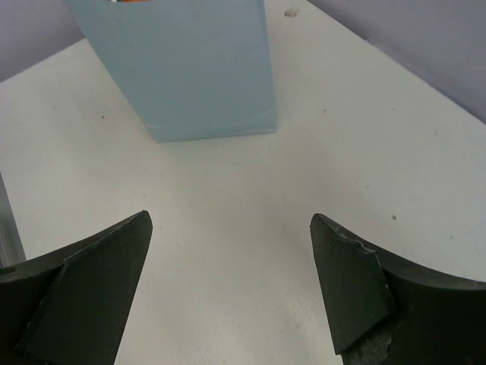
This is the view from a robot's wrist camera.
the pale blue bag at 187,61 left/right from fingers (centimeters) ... 6.1 to the left
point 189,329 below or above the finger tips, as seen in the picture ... below
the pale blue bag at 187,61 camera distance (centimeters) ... 35.0
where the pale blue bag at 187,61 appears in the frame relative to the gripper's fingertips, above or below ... above
